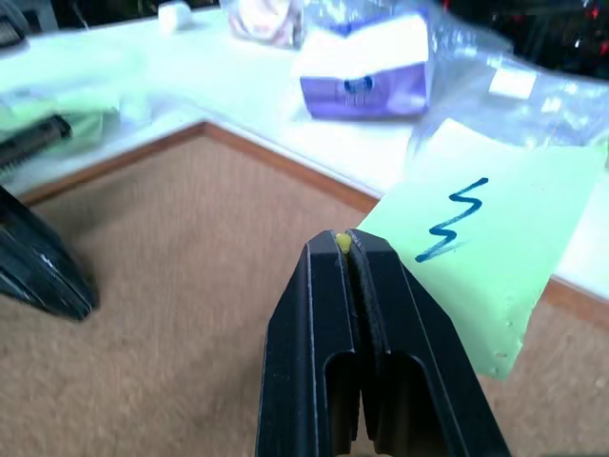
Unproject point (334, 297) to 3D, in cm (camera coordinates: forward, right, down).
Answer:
(6.8, 0.6, 1.3)

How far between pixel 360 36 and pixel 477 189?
304 mm

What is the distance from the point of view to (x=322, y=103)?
377mm

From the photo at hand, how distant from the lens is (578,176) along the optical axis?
12.0 cm

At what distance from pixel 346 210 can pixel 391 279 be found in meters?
0.194

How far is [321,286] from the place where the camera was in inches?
2.75

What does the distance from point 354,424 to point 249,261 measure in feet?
0.542

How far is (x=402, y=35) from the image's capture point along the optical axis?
35.5 cm

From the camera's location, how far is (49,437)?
146mm

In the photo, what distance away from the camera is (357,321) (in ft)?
0.212

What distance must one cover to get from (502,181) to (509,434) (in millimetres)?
104

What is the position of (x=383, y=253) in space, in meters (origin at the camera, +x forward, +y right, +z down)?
(0.080, 0.018, 0.005)

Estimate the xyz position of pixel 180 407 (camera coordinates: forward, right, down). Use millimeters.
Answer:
(157, -51, 76)

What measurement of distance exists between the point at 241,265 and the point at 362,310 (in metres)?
0.157

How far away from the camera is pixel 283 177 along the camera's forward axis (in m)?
0.294

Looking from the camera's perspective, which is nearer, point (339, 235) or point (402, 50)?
point (339, 235)

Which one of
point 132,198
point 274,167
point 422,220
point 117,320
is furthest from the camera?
point 274,167

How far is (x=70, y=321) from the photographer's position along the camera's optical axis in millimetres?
187

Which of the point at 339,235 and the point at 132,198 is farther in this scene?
the point at 132,198

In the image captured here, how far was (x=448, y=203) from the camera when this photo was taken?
12.4 centimetres

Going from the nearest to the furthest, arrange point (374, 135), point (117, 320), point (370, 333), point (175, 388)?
point (370, 333), point (175, 388), point (117, 320), point (374, 135)

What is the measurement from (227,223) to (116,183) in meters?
0.101

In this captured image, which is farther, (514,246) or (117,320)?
(117,320)
